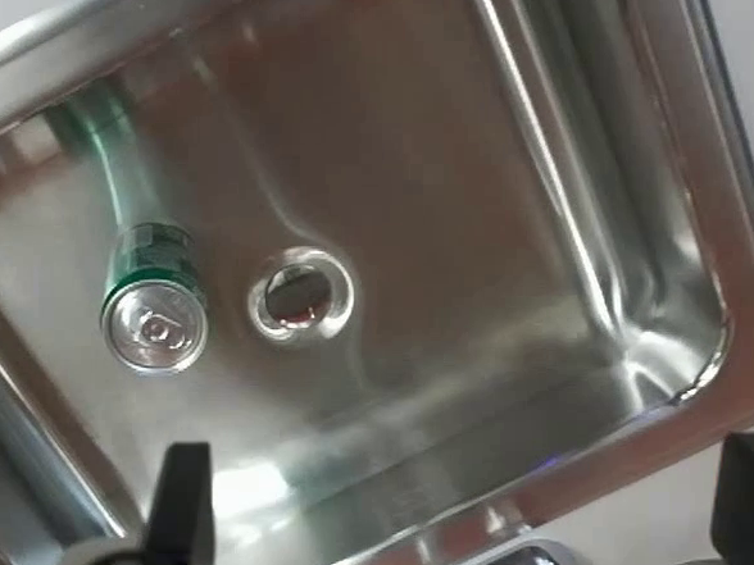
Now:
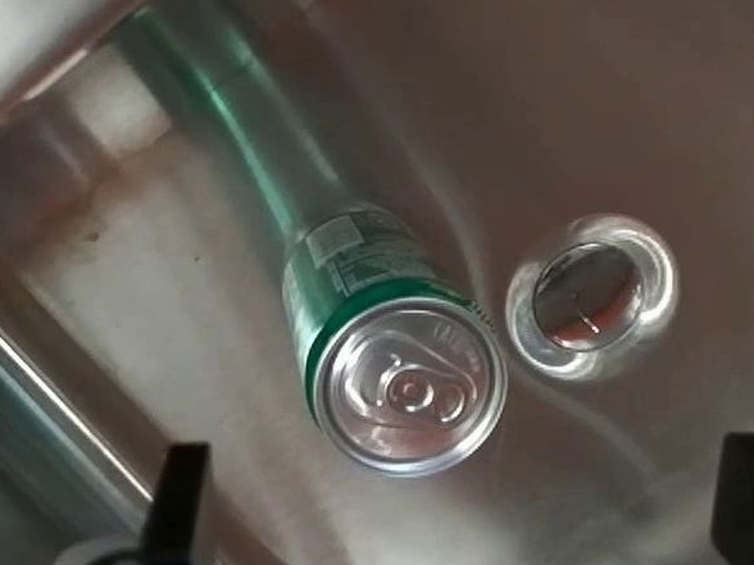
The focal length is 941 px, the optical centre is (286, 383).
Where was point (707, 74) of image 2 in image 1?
[374, 177]
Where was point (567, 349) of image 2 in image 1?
[282, 325]
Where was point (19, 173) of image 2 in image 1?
out of view
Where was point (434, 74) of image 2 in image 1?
[214, 150]
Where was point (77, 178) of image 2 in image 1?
out of view
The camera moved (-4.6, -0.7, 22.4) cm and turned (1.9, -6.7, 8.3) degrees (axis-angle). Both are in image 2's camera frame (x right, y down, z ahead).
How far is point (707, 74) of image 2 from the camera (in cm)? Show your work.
In image 1: (374, 177)
Lens distortion: small
Corrected for the turn = (374, 177) rotated by (-1.9, 6.7, -8.3) degrees = (456, 188)
Disparity in x = 456 − 707 = -251 px
Pixels from centre = 456 − 286 = 170 px
Depth = (focal length × move right − pixels from centre × move ahead) ÷ disparity = (941 × (-4.6) − 170 × 22.4) ÷ (-251) = (-4328.6 − 3808) ÷ (-251) = -8136.6 ÷ (-251) = 32.4 cm
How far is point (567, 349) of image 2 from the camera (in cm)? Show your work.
In image 1: (282, 325)
Lens distortion: small
Corrected for the turn = (282, 325) rotated by (-1.9, 6.7, -8.3) degrees = (386, 349)
Disparity in x = 386 − 567 = -181 px
Pixels from centre = 386 − 286 = 100 px
Depth = (focal length × move right − pixels from centre × move ahead) ÷ disparity = (941 × (-4.6) − 100 × 22.4) ÷ (-181) = (-4328.6 − 2240) ÷ (-181) = -6568.6 ÷ (-181) = 36.3 cm
